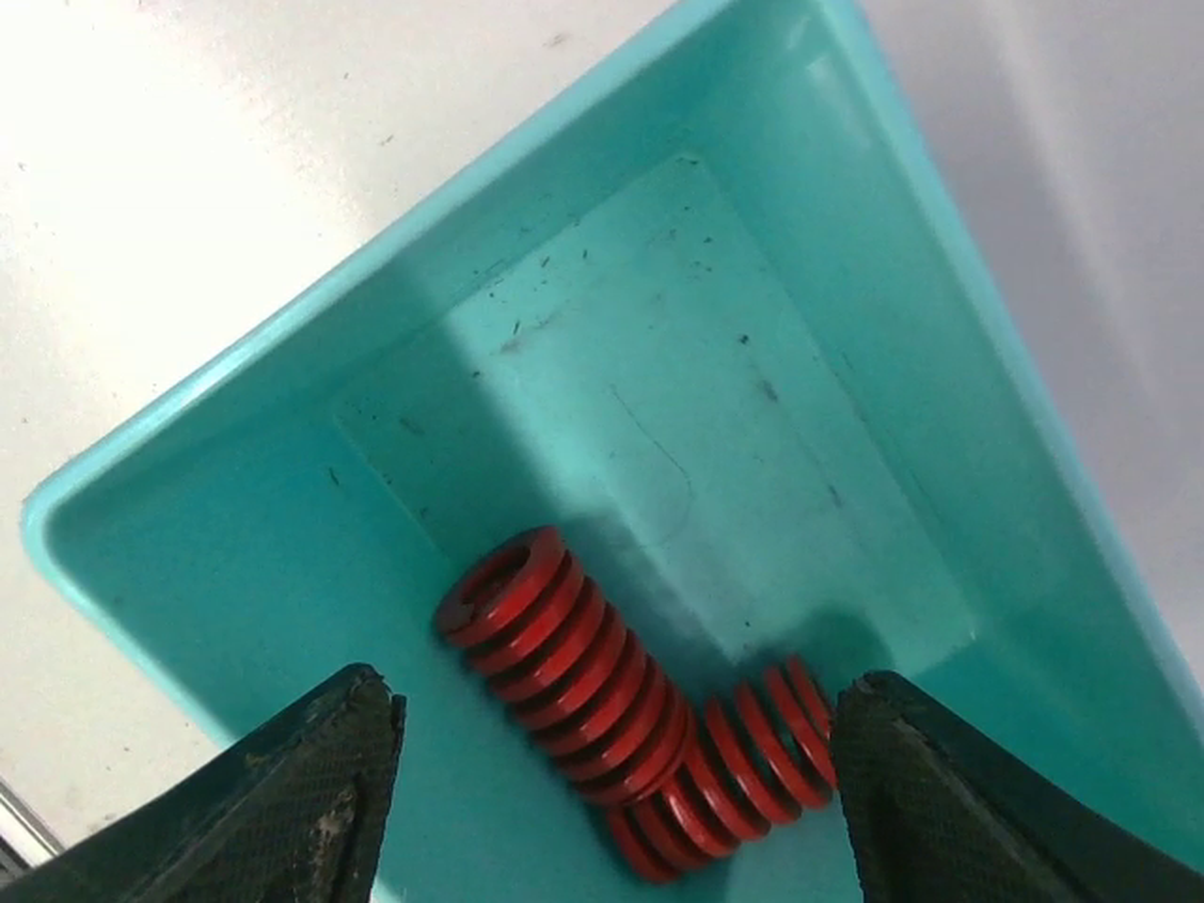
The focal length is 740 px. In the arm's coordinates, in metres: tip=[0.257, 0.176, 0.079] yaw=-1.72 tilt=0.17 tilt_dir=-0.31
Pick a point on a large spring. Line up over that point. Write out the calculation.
Large spring: pixel (533, 625)
Where the gripper would land: (599, 515)
Offset right in the picture: about -0.014 m
Offset up in the picture: about -0.014 m
Picture right, in the arm's axes = (cos(yaw), sin(yaw)) = (cos(-1.72), sin(-1.72)) = (-0.149, -0.989)
Picture up, in the arm's axes = (-sin(yaw), cos(yaw)) = (0.989, -0.149)
Move = offset right * picture right + offset up * picture up = -0.014 * (-0.149, -0.989) + (-0.014) * (0.989, -0.149) = (-0.012, 0.016) m
Goal = tip + move = (0.257, 0.176) + (-0.012, 0.016) = (0.245, 0.192) m
Distance to move = sqrt((-0.012)^2 + 0.016^2) = 0.02000 m
Lined up to begin with (within 0.02 m)? 0.02000 >= 0.02, so no
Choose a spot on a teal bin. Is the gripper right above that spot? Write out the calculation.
Teal bin: pixel (697, 330)
Where the gripper would land: (599, 515)
Offset right in the picture: about 0.019 m
Offset up in the picture: about 0.039 m
Picture right, in the arm's axes = (cos(yaw), sin(yaw)) = (cos(-1.72), sin(-1.72)) = (-0.149, -0.989)
Picture up, in the arm's axes = (-sin(yaw), cos(yaw)) = (0.989, -0.149)
Move = offset right * picture right + offset up * picture up = 0.019 * (-0.149, -0.989) + 0.039 * (0.989, -0.149) = (0.036, -0.025) m
Goal = tip + move = (0.257, 0.176) + (0.036, -0.025) = (0.293, 0.151) m
Distance to move = sqrt(0.036^2 + (-0.025)^2) = 0.044 m
Lined up (within 0.02 m)? 0.044 >= 0.02, so no
